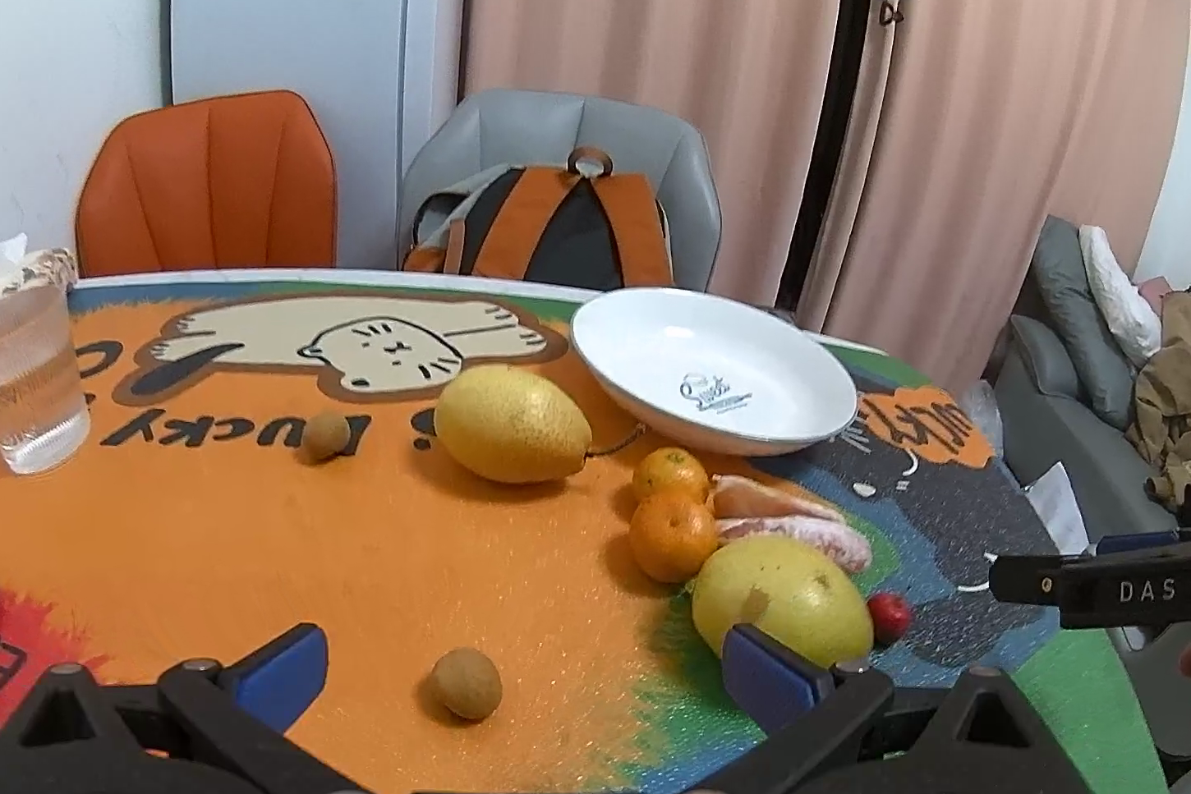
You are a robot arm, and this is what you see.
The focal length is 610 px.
Question: If your eyes travel down the frame, which of the small brown fruit at x=465, y=682 or the pear is the final one they meet? Return JSON.
Answer: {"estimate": "the small brown fruit"}

Question: Which would need the larger protective sleeve, the pear or the small brown fruit at x=465, y=682? Return JSON.
Answer: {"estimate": "the pear"}

